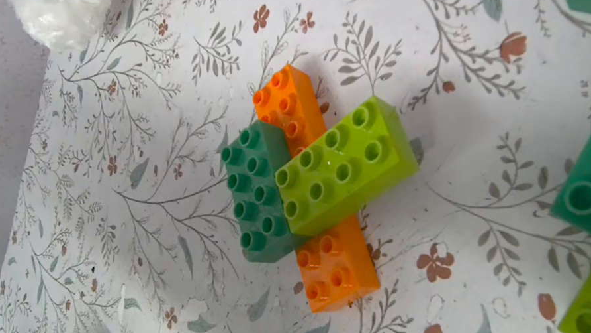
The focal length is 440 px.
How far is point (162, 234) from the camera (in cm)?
35.2
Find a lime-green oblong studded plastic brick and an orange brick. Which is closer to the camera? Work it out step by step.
Lime-green oblong studded plastic brick: pixel (359, 158), depth ≈ 19.4 cm
Orange brick: pixel (337, 266), depth ≈ 21.4 cm
Compare the depths: 19.4 < 21.4
Closer to the camera: lime-green oblong studded plastic brick
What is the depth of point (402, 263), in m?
0.216
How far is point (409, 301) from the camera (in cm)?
21.1
